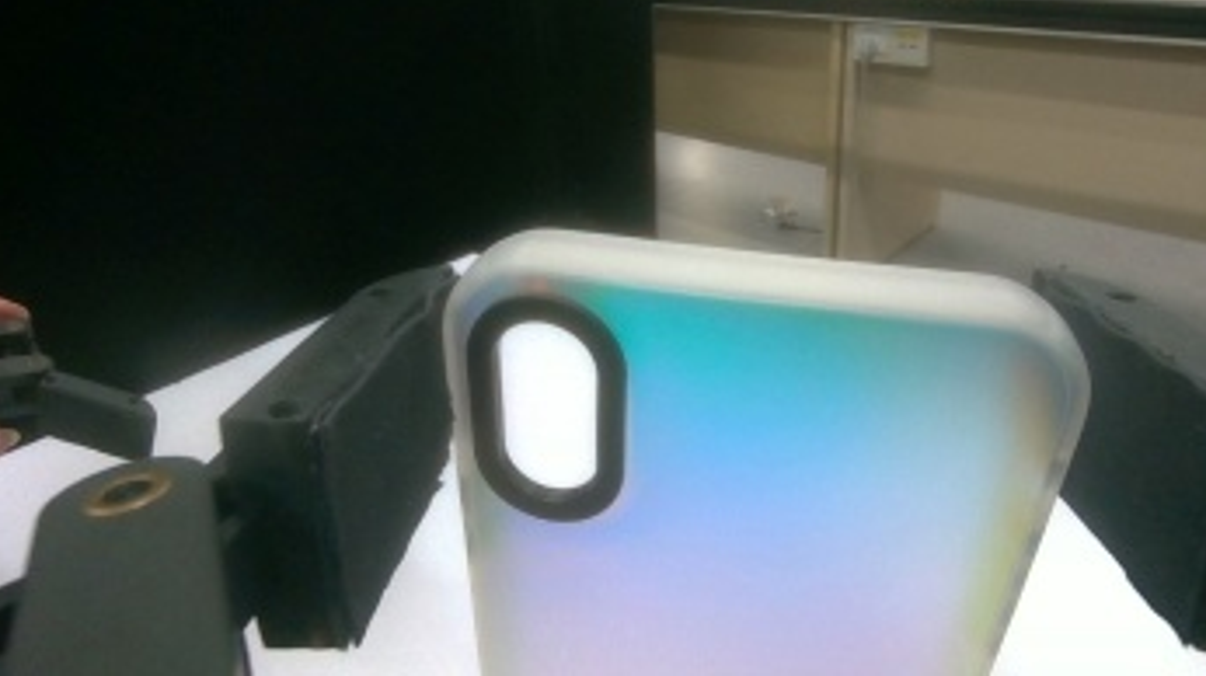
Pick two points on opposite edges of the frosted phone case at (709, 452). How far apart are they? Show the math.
Physical size ≈ 6.6 cm
Edge pixels: (458, 452), (1068, 452)
Size in the image = 1068 - 458 = 610 px
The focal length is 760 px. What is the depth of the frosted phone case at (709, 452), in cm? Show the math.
Depth = focal length · physical size / size in the image = 760 · 6.6 / 610 = 8.2 cm
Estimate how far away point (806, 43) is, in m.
1.723
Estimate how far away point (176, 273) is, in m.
1.011
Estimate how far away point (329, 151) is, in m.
1.203
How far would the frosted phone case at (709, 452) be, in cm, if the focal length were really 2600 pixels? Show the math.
Depth = focal length · physical size / size in the image = 2600 · 6.6 / 610 = 28.1 cm
